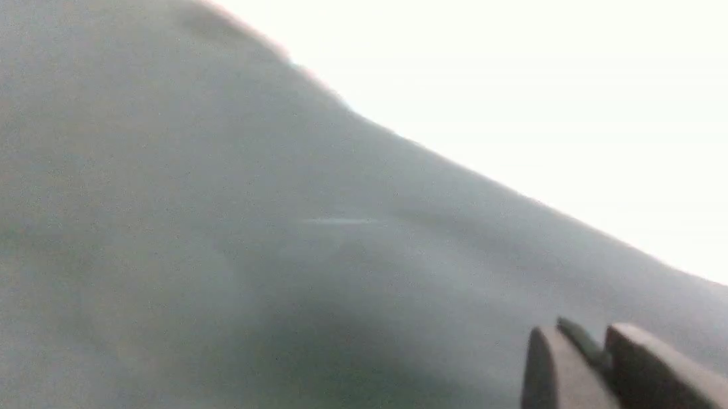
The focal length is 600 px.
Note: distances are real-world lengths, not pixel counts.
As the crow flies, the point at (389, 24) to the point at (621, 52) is 76 mm.
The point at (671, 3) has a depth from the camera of 199 mm.
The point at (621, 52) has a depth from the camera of 199 mm.
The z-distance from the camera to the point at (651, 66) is 198 mm.
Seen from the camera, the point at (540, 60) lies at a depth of 200 mm.
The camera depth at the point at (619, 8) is 200 mm.
